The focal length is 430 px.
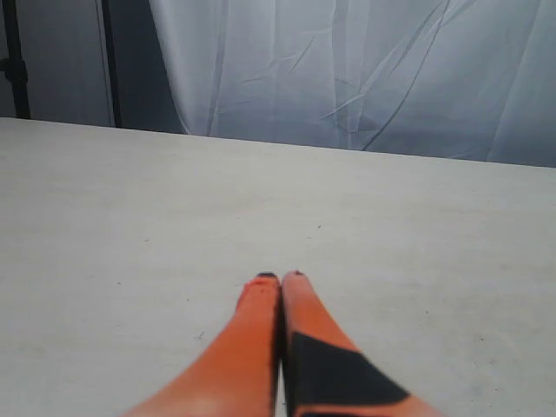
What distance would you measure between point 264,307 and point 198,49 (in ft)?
2.145

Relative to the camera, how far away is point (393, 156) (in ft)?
2.206

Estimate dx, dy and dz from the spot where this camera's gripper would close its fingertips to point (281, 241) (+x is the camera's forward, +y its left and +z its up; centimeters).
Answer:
(33.4, -0.3, -2.4)

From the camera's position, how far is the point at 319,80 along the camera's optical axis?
71.7 centimetres

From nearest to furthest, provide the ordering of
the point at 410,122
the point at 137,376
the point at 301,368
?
the point at 301,368
the point at 137,376
the point at 410,122

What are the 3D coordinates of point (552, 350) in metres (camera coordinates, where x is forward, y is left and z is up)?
(0.360, -0.231, -0.135)

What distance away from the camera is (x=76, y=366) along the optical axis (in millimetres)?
306

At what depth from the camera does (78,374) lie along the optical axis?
0.984 ft

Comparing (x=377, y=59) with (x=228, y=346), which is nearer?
(x=228, y=346)

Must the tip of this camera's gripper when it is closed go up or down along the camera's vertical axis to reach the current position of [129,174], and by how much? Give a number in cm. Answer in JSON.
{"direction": "up", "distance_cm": 5.1}

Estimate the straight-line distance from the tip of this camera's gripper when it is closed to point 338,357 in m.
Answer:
0.045

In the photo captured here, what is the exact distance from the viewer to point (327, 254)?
1.452ft

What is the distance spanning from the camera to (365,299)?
391 mm

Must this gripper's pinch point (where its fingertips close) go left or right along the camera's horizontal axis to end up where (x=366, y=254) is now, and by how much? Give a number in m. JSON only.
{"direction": "right", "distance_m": 0.092}

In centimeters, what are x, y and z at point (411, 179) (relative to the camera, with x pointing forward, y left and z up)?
(61.0, -19.2, 1.4)

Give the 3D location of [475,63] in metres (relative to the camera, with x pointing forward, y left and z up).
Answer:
(0.689, -0.317, 0.200)

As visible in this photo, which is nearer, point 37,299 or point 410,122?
point 37,299

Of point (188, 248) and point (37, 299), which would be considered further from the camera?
point (188, 248)

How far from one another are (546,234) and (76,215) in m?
0.542

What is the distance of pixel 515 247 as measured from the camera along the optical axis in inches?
19.20

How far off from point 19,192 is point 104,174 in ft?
0.308

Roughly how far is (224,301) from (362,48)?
0.488 meters

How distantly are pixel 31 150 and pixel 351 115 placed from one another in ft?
1.617

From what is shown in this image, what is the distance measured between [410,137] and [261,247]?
0.431 metres

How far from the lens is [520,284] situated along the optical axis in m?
0.432

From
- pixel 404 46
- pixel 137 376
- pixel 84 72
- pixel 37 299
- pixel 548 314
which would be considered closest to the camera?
pixel 137 376

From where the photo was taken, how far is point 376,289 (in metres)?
0.404
